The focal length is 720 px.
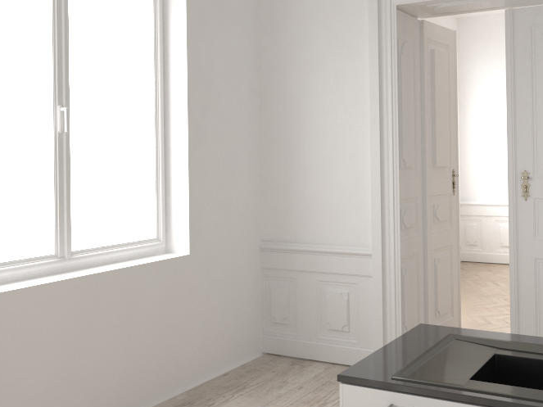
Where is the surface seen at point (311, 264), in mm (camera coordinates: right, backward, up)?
(278, -5112, -425)

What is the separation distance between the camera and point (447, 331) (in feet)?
7.39

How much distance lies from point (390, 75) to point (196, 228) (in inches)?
63.6

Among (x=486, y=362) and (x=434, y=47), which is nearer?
(x=486, y=362)

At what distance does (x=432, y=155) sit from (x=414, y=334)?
132 inches

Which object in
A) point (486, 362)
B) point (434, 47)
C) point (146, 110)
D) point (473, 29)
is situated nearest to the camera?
point (486, 362)

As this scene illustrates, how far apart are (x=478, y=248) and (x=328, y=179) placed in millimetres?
5331

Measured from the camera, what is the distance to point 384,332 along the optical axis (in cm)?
488

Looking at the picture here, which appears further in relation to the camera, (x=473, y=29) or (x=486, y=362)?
(x=473, y=29)

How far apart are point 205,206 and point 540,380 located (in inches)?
117

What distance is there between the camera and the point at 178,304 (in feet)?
14.7

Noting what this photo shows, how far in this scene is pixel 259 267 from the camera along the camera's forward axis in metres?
5.30

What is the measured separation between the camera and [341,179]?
4982mm

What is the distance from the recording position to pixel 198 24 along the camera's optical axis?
4.58m

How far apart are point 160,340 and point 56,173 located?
1.20 metres

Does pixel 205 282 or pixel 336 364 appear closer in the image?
pixel 205 282

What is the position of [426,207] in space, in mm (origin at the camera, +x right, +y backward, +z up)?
(1119, -5305, -26)

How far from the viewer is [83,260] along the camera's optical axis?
13.0 feet

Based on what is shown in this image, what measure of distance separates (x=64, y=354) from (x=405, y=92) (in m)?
2.80

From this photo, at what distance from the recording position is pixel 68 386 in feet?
12.1

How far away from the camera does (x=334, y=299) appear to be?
16.6 feet

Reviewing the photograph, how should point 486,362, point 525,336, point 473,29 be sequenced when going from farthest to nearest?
1. point 473,29
2. point 525,336
3. point 486,362

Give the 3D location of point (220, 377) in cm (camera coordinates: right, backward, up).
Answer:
(-33, -478, -113)
